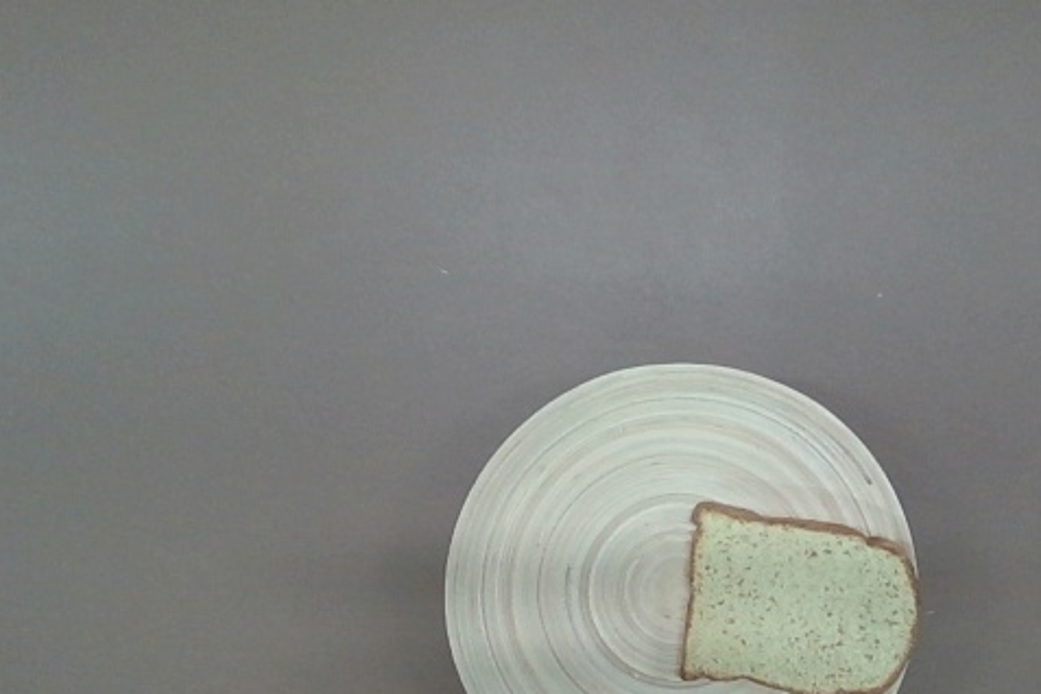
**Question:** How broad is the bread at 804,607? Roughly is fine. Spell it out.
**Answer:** Fourteen centimetres

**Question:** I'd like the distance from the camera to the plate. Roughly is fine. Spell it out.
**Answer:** Fifty-five centimetres

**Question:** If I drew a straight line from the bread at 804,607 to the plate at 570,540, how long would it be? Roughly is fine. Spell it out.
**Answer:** Fifteen centimetres

